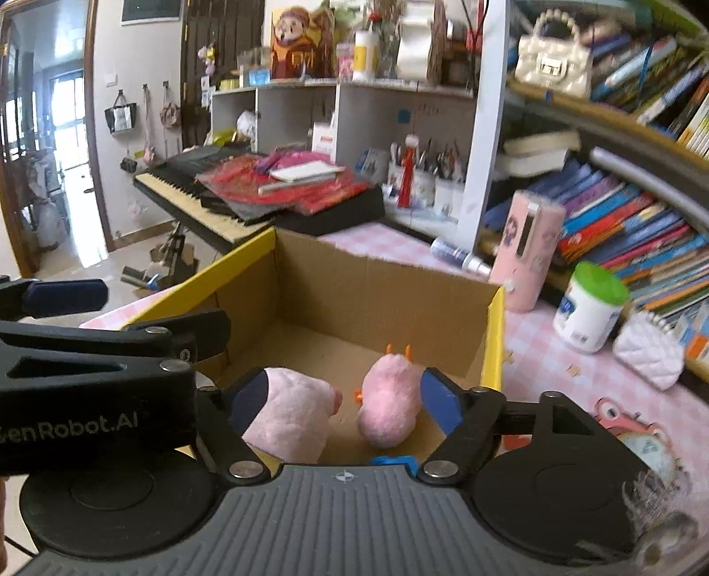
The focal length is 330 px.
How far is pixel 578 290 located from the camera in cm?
36.0

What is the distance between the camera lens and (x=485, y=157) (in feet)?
1.555

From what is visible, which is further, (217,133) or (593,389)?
(217,133)

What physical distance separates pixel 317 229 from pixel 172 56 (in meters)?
2.342

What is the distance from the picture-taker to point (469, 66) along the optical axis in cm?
51.3

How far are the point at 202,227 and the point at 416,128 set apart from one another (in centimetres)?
64.8

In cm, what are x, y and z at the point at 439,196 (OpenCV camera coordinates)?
(23.6, -23.6, 75.9)

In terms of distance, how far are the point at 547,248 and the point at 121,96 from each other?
8.598ft

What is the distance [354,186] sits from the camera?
26.41 inches

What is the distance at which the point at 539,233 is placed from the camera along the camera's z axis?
0.383 meters

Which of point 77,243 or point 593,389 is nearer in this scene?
point 593,389

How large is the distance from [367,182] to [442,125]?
331 millimetres

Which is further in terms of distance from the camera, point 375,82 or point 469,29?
point 375,82

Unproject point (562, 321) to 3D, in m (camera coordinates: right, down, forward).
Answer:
(0.310, 0.039, 0.393)

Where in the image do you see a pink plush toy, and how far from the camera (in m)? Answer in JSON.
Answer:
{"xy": [293, 417], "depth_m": 0.180}

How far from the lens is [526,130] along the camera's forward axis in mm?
488

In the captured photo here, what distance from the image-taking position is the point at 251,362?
0.338 meters

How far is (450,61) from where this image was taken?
0.514 meters
